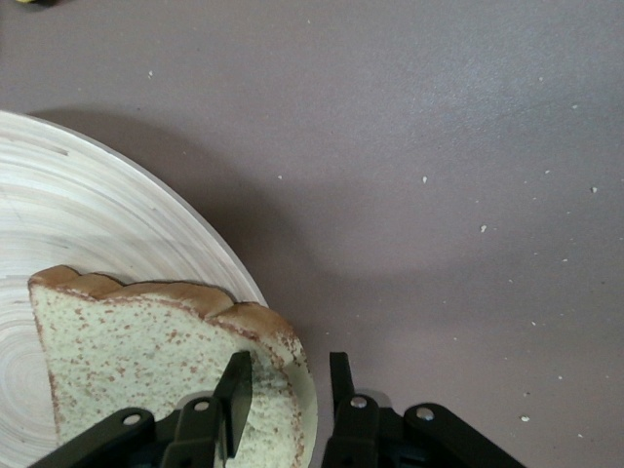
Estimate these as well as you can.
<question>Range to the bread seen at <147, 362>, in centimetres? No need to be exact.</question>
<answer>17 cm.</answer>
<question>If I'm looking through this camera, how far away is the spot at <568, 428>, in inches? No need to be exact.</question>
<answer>9 in.</answer>
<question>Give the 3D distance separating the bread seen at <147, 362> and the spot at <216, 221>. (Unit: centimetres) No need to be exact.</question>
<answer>8 cm.</answer>
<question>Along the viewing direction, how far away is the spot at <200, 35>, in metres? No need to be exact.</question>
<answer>0.18 m.</answer>
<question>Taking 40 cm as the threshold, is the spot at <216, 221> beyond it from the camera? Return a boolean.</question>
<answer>False</answer>
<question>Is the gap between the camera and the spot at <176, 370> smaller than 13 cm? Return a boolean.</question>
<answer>False</answer>
